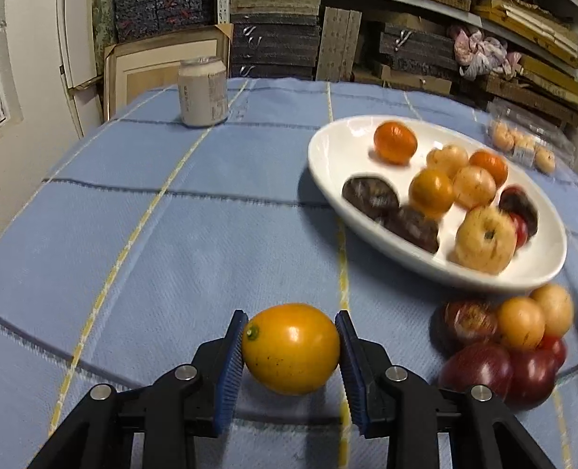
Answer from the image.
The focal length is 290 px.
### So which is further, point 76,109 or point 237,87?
point 76,109

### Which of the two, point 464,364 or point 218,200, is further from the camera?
point 218,200

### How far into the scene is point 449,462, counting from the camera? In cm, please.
roughly 9.5 centimetres

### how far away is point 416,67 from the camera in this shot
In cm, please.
roughly 106.4 centimetres

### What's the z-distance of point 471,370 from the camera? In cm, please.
roughly 10.4 centimetres

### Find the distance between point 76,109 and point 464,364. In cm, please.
roughly 155.7 centimetres

